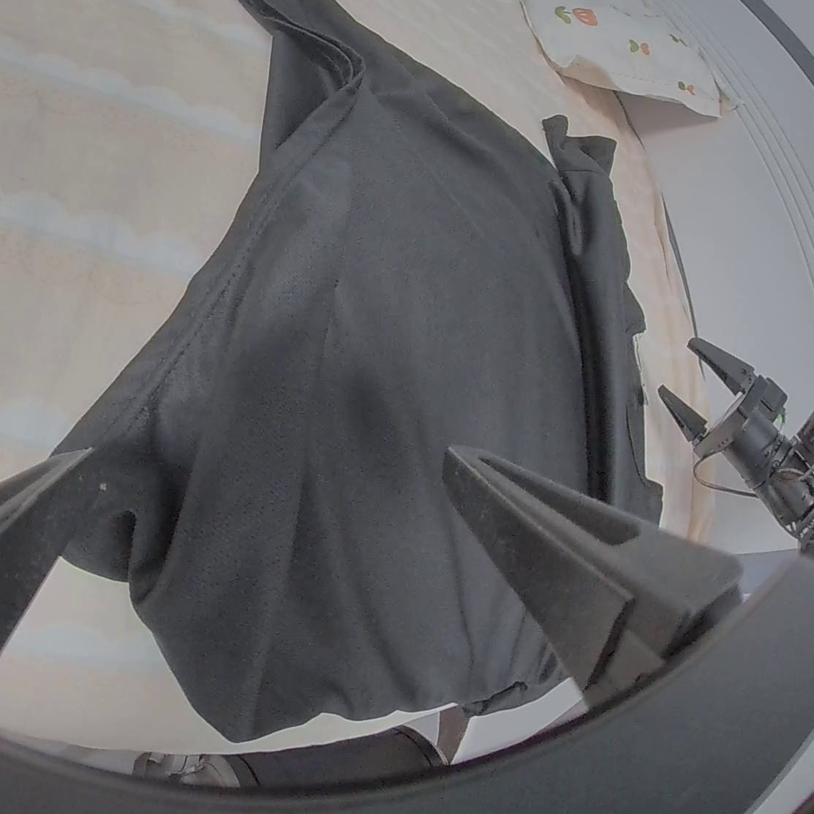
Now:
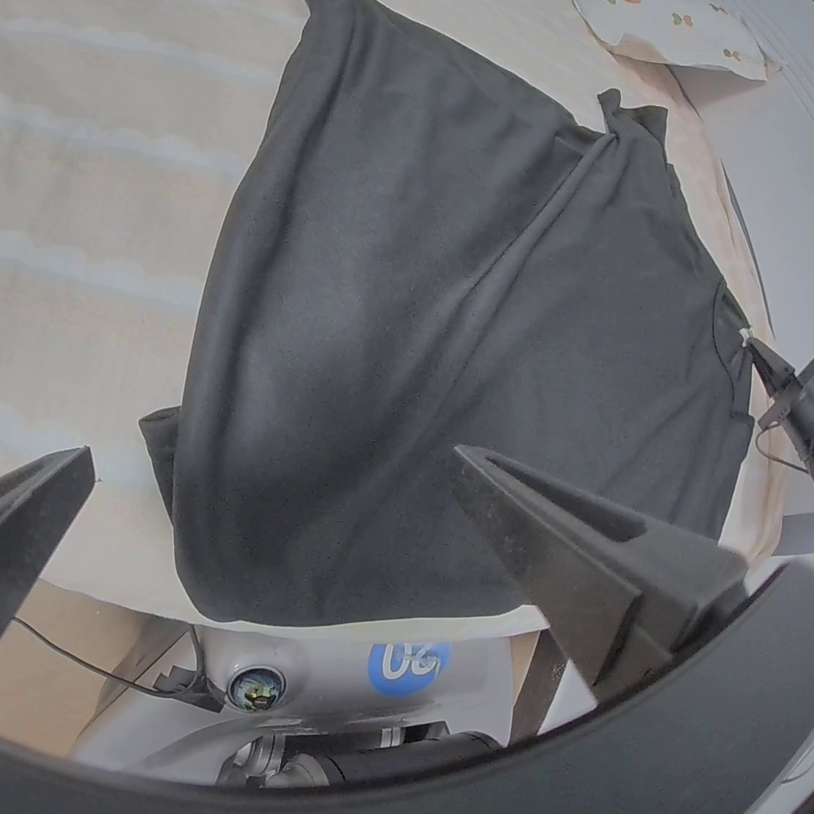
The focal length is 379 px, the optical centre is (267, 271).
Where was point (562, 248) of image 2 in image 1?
[486, 313]
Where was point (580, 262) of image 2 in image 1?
[506, 329]
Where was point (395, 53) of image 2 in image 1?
[301, 59]
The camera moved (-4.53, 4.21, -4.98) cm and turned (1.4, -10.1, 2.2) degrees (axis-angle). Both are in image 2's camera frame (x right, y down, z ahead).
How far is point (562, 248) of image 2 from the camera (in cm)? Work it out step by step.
Same point in image 1: (486, 313)
Lens distortion: too large to triangulate
Depth ≈ 23.7 cm
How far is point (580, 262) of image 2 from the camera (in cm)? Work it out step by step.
Same point in image 1: (506, 329)
Lens distortion: too large to triangulate
Depth ≈ 23.8 cm
